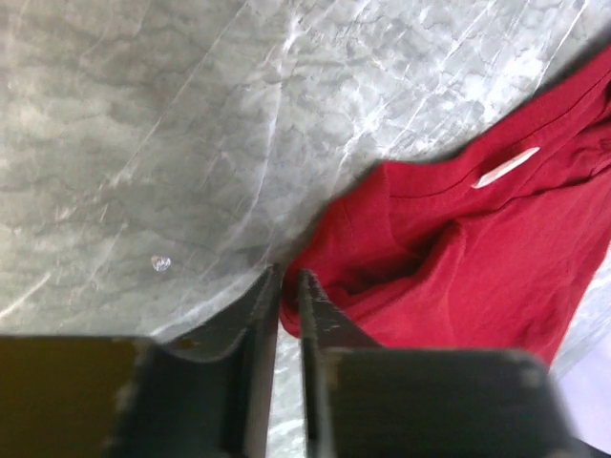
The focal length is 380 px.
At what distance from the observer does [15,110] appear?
0.090m

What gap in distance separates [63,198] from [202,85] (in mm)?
52

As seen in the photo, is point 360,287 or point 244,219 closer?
point 244,219

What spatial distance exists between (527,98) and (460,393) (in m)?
0.189

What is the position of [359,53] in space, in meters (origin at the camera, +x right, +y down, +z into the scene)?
(0.018, -0.059, 0.124)

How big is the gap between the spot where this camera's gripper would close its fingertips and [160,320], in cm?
5.5

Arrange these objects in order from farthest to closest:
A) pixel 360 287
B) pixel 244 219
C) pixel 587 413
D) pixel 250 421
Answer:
pixel 587 413 → pixel 360 287 → pixel 244 219 → pixel 250 421

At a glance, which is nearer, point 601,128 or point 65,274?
point 65,274

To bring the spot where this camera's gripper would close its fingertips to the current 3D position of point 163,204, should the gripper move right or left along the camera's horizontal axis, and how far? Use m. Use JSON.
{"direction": "left", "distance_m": 0.040}

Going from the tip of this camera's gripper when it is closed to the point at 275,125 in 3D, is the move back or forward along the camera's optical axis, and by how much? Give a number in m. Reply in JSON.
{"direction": "back", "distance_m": 0.025}

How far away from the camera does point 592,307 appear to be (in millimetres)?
469

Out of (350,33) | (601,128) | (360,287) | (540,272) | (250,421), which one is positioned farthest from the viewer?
(540,272)

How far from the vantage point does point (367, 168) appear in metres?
0.155

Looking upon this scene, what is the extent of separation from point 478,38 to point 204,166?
11.5cm

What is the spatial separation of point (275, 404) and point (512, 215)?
18.2 centimetres

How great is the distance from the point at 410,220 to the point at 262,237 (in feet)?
0.236

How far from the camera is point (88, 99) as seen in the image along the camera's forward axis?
9.6 cm

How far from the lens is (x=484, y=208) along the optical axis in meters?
0.201

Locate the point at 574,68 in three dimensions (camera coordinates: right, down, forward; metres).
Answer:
(0.131, -0.079, 0.180)

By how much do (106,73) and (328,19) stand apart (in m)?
0.065

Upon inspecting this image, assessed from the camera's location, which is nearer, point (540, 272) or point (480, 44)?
point (480, 44)

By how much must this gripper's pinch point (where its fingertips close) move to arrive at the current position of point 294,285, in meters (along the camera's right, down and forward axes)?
(0.002, 0.006, 0.012)

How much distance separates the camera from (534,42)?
0.518 ft

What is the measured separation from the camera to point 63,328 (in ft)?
0.430

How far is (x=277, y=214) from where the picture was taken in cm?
14.6

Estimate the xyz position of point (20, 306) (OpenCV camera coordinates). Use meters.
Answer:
(-0.091, 0.024, 0.119)

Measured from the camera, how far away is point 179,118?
10.9 cm
